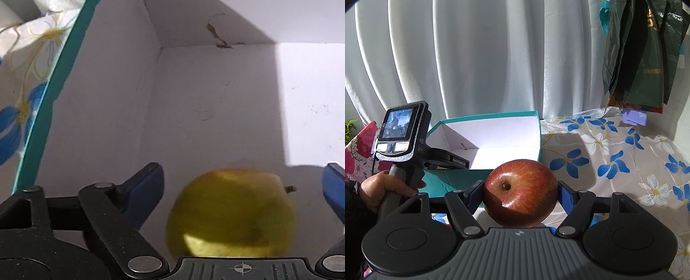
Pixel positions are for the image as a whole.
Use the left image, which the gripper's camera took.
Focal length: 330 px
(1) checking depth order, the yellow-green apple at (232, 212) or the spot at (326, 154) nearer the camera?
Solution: I'd say the yellow-green apple at (232, 212).
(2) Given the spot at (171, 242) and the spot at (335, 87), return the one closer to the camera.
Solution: Pretty sure it's the spot at (171, 242).
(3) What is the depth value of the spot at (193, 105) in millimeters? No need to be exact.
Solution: It's roughly 246 millimetres from the lens.
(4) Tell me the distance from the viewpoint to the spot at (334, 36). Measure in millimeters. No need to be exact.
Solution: 234 millimetres or so.
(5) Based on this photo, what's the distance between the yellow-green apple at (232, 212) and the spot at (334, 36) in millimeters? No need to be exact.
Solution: That's roughly 178 millimetres.
